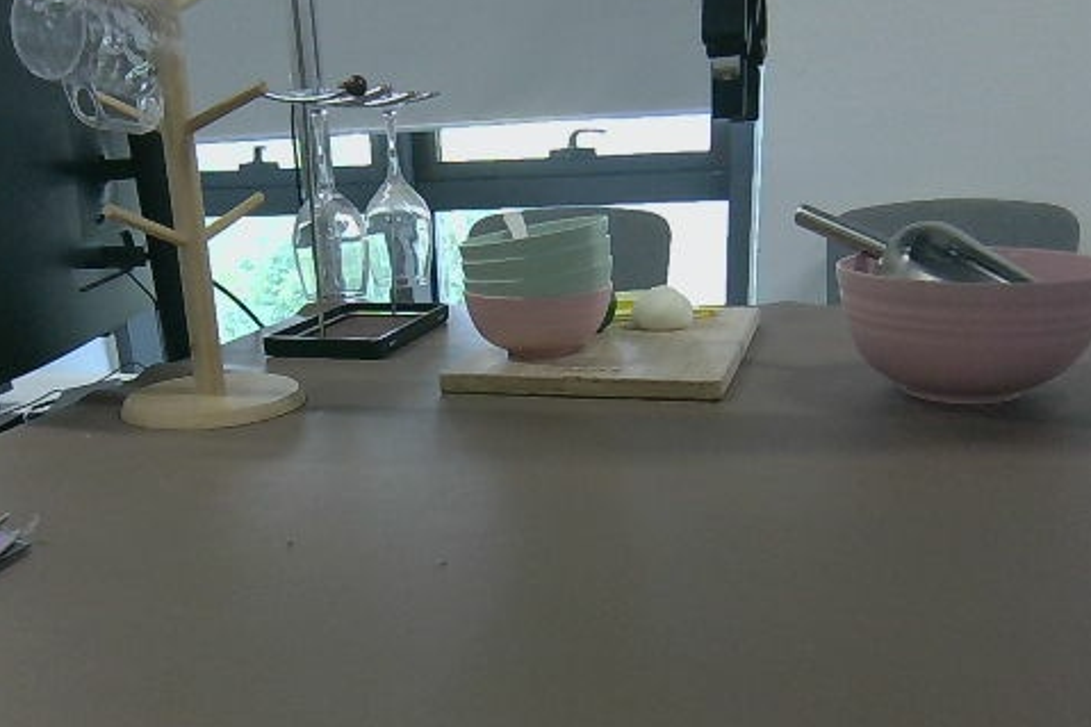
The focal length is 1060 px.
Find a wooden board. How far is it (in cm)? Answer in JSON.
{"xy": [686, 363], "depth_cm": 87.9}
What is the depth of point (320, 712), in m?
0.41
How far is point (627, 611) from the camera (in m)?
0.48
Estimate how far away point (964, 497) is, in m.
0.60
